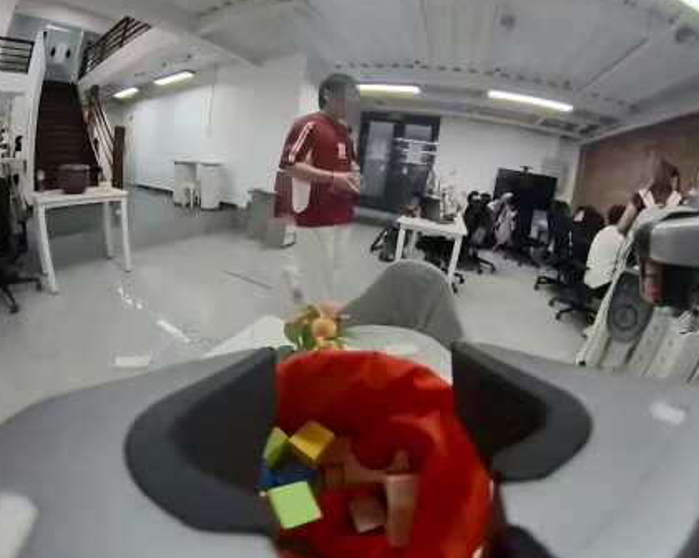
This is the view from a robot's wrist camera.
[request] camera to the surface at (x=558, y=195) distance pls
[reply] about 3.866 metres
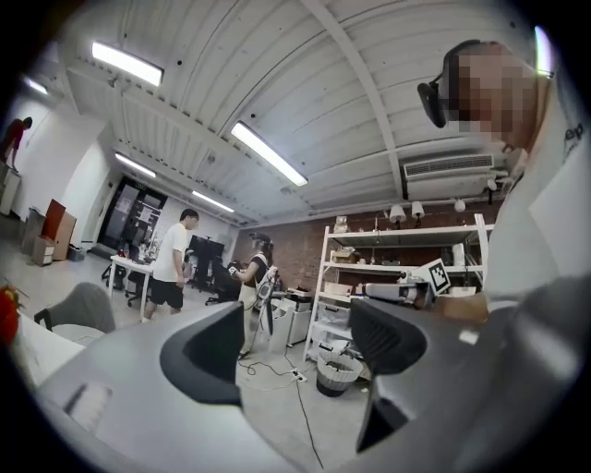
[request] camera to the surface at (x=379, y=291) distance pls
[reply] about 0.233 metres
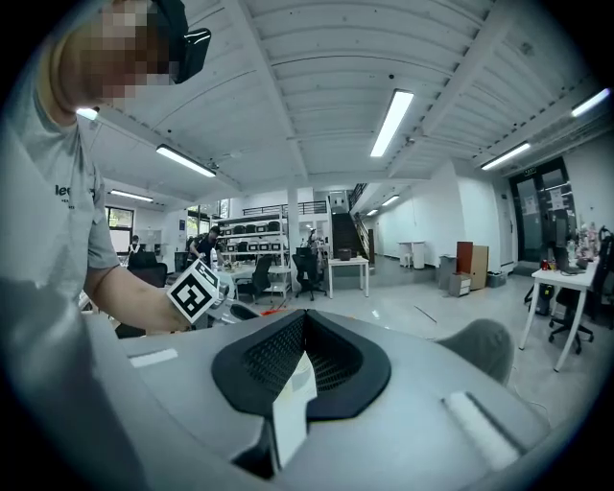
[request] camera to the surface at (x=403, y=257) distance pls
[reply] about 4.025 metres
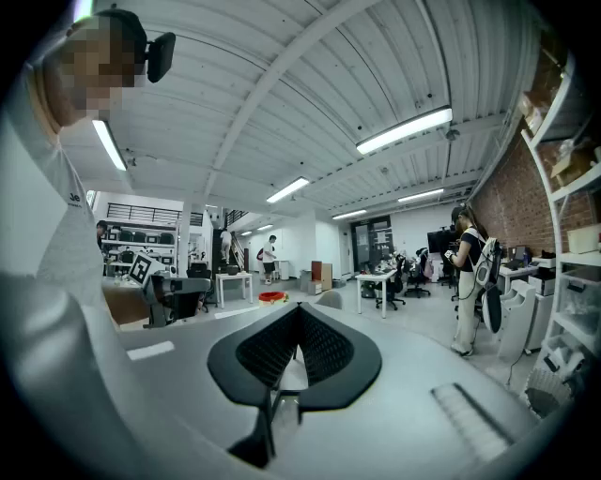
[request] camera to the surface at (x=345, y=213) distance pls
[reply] about 4.531 metres
